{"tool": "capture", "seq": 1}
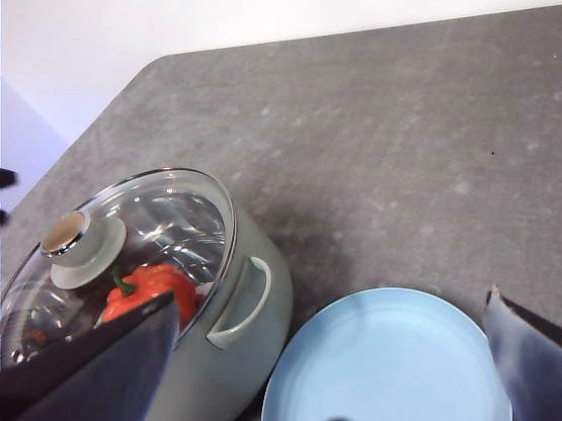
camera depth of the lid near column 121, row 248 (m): 0.352
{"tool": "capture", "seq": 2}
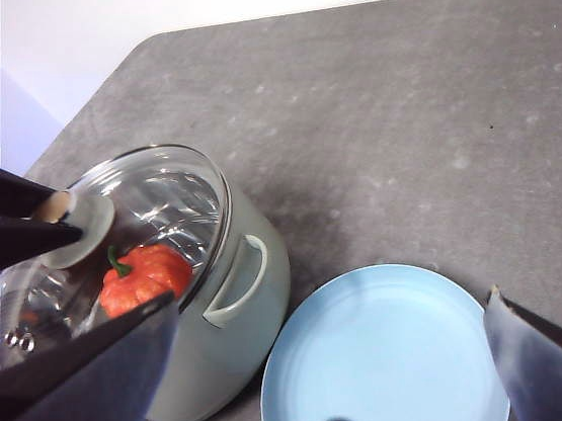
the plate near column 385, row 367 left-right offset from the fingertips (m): right 0.045
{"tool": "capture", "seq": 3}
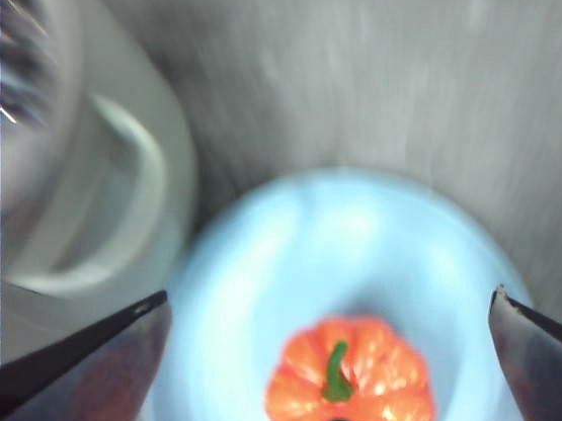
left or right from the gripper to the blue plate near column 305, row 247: left
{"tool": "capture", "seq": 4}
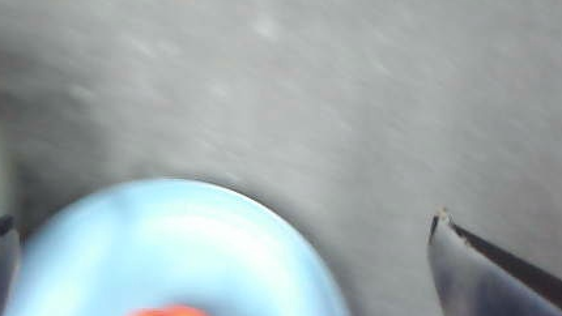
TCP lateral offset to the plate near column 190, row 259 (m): left 0.021
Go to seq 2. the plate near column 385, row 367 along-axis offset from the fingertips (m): 0.196
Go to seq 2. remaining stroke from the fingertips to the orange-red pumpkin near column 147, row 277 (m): 0.240
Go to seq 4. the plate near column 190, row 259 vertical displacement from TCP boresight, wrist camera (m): down 0.134
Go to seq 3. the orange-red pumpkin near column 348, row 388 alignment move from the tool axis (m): right 0.007; down 0.067
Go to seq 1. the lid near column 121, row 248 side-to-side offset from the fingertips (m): left 0.161
